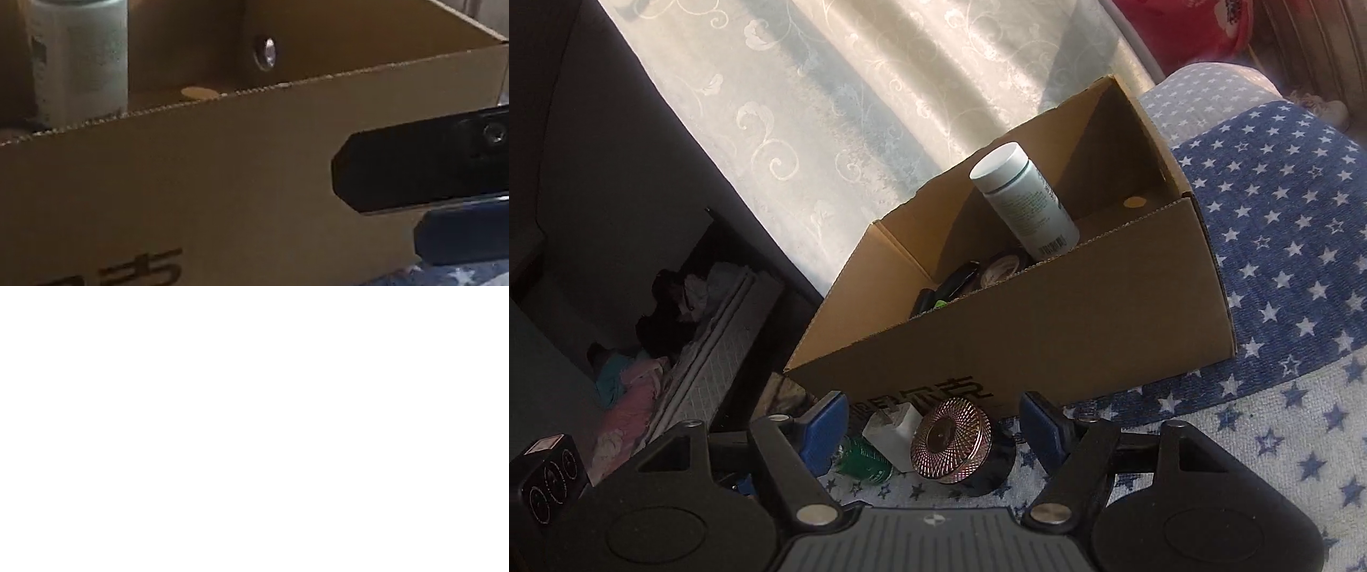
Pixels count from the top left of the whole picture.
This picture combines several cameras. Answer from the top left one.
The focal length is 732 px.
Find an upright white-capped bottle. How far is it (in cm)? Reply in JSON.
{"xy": [79, 28], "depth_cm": 33.0}
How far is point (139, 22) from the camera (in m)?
0.397
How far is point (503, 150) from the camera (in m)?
0.137
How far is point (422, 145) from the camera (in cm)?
14.9
